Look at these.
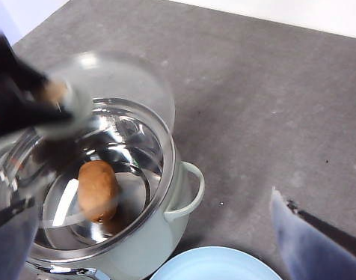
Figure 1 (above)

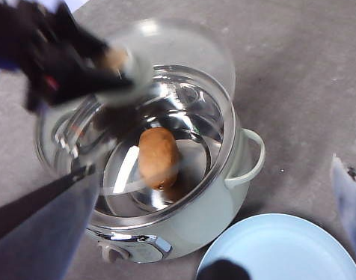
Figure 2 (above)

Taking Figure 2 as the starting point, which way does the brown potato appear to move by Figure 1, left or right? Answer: Left.
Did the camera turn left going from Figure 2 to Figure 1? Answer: No.
